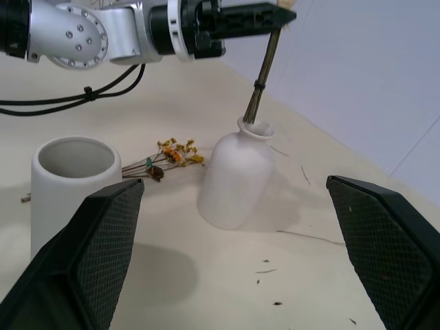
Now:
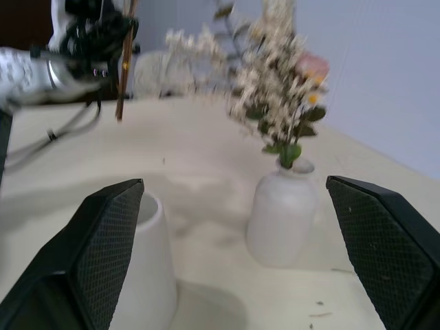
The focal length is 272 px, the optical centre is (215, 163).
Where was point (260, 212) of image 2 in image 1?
[217, 173]
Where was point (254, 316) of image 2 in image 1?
[205, 274]
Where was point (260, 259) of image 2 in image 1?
[211, 220]
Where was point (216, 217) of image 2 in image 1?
[168, 178]
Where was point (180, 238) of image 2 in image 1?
hidden
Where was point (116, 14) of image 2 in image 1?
out of view
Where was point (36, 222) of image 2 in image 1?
out of view
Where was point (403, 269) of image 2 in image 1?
on the gripper
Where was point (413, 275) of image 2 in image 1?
on the gripper
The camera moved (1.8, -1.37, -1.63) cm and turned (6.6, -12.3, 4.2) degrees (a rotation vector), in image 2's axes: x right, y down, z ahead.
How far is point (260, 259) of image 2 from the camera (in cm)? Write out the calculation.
Same point in image 1: (211, 220)
Lens distortion: small
With the camera's turn undone = (211, 220) rotated by (-6.6, 12.3, -4.2) degrees = (277, 253)
Parallax in x = 277 − 260 = 17 px
Pixels from centre = 277 − 215 = 62 px
Depth = (focal length × move right − pixels from centre × move ahead) ÷ parallax = (272 × 1.8 − 62 × (-1.63)) ÷ 17 = (489.6 − (-101.06)) ÷ 17 = 590.66 ÷ 17 = 34.7 cm
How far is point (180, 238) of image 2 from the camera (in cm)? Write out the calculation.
Same point in image 1: hidden, so can't triangulate
Estimated depth ≈ 37.8 cm
